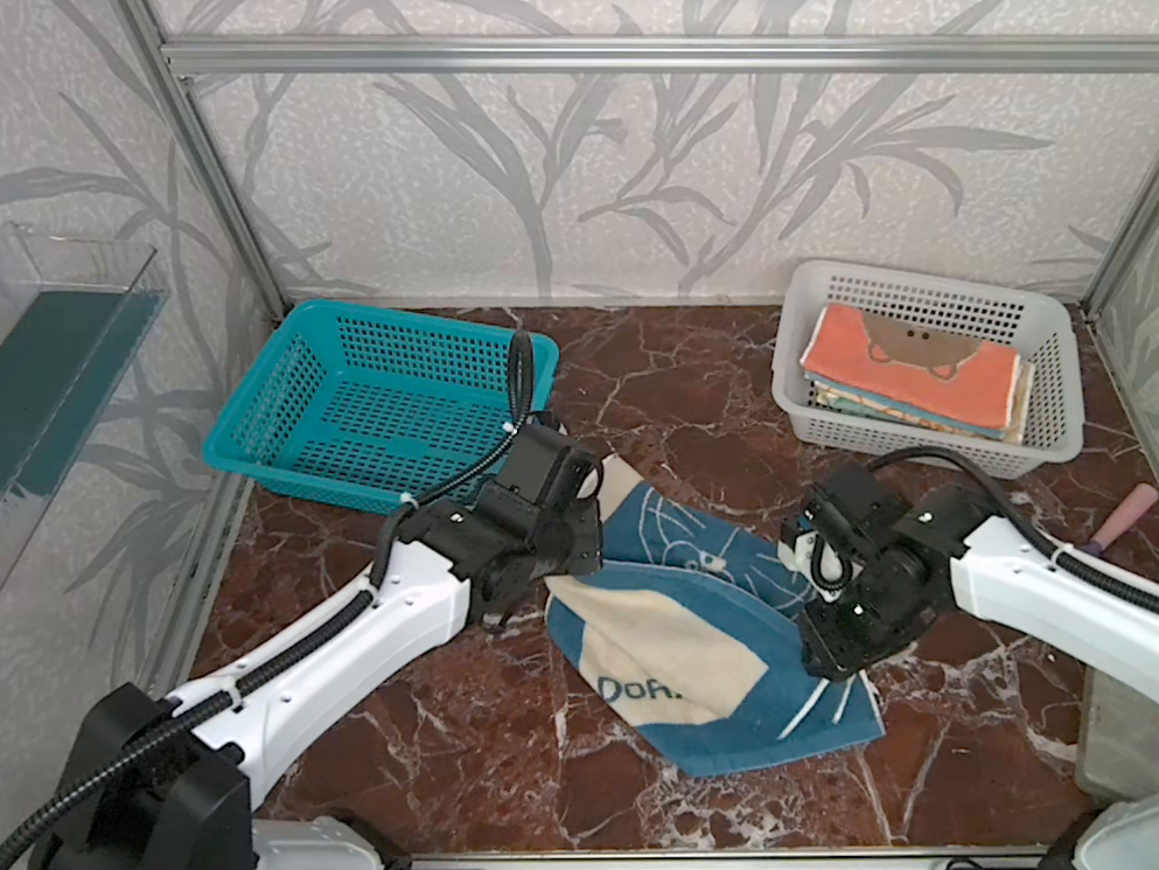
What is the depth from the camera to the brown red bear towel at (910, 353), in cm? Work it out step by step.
Actual size ≈ 27.9 cm
Edges: (803, 318), (1018, 388)
Apparent size = √((1018 − 803)² + (388 − 318)²) = 226 px
Focal length ≈ 860 px
Distance = focal length × actual size / apparent size = 860 × 27.9 / 226 = 106.2 cm
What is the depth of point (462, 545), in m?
0.591
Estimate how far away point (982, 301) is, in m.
1.130
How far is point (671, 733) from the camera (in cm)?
85.2
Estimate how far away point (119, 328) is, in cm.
71.5
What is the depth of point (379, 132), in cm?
107.9
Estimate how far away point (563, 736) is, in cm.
86.2
